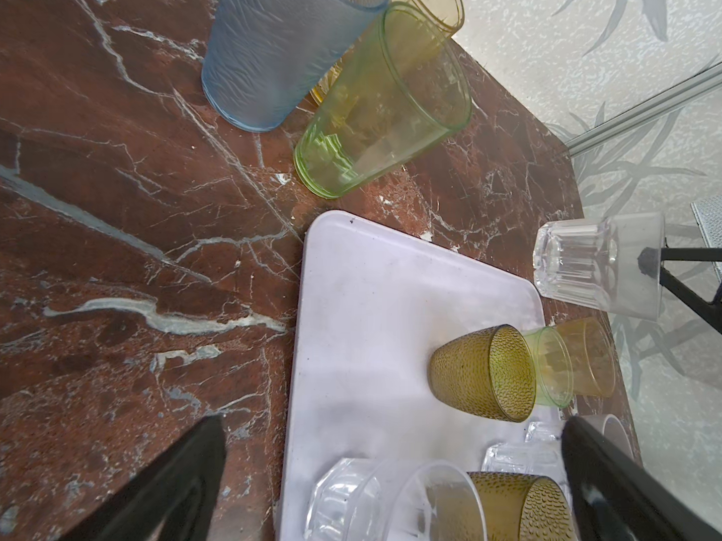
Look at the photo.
Question: How far past the fingertips, in the pointing direction, is the tall blue-grey tumbler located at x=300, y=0?
Answer: 144 mm.

Question: How far past the fingertips, in the pointing direction, is the tray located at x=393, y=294?
Answer: 208 mm.

Question: How far to the side of the end effector does the tall blue-grey tumbler lie?
Answer: Left 49 mm.

